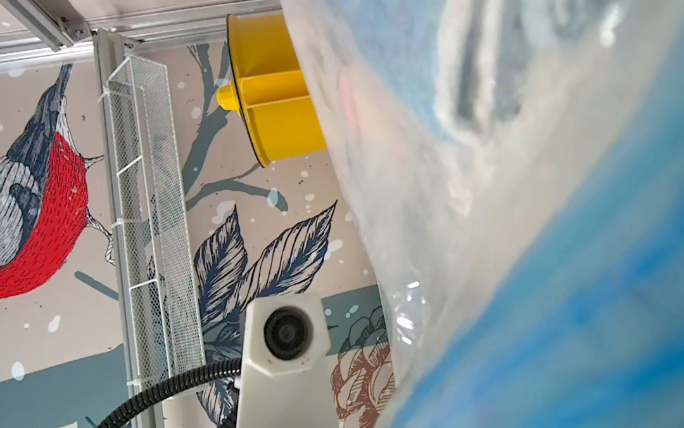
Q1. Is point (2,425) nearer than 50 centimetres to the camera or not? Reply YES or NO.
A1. NO

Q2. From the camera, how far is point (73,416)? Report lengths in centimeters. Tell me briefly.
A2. Maybe 67.7 centimetres.

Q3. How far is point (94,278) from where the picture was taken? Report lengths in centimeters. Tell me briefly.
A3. Looks like 71.4 centimetres.

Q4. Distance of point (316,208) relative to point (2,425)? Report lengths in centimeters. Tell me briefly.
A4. roughly 54.7 centimetres

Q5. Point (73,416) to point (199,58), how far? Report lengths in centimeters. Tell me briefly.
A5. My estimate is 56.2 centimetres.

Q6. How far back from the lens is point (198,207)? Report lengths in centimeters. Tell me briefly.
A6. Roughly 73.2 centimetres from the viewpoint.

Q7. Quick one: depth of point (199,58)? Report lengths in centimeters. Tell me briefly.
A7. Its depth is about 77.8 centimetres.

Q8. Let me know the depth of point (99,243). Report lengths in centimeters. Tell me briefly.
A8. 72.4 centimetres or so.

